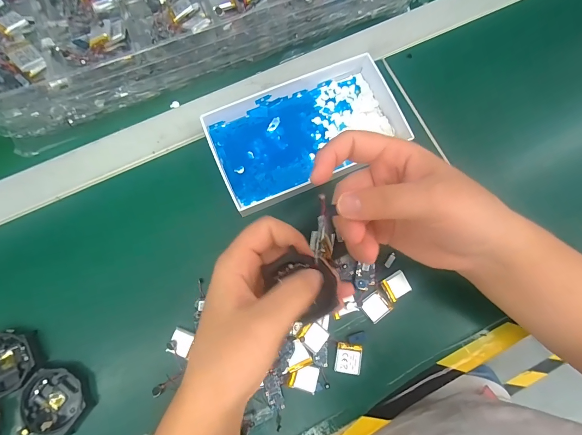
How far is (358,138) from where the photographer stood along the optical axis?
7.68 inches

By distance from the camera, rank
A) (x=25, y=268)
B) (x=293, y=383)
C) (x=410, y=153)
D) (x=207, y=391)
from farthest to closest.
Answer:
(x=25, y=268)
(x=293, y=383)
(x=410, y=153)
(x=207, y=391)

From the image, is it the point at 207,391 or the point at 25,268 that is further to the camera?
the point at 25,268

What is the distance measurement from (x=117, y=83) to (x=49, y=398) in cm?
27.8

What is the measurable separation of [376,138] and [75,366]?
0.298 m

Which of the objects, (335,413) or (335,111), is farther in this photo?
(335,111)

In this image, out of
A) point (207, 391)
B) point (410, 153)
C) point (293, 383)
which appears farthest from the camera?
point (293, 383)

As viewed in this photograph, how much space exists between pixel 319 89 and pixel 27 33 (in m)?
0.268

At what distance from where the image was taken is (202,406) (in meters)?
0.167

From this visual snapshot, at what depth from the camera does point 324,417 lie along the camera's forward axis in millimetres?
253

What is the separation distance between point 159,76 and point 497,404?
16.95 inches

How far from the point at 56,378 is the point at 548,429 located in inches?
15.22

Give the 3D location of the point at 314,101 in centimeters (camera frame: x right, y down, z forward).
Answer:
(2.4, -11.8, 31.0)

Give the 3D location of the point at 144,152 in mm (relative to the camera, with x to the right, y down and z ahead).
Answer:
(-141, -63, 297)

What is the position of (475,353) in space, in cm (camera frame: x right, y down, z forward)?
(15.9, 11.7, 26.4)

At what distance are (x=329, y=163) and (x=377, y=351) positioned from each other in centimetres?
17.5

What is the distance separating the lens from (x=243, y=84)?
0.314 m

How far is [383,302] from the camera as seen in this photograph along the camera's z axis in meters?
0.268

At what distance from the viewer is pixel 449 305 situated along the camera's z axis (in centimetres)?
26.8

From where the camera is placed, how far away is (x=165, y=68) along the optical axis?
0.291 meters

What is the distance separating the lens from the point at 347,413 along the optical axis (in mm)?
253

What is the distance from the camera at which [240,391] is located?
168 millimetres
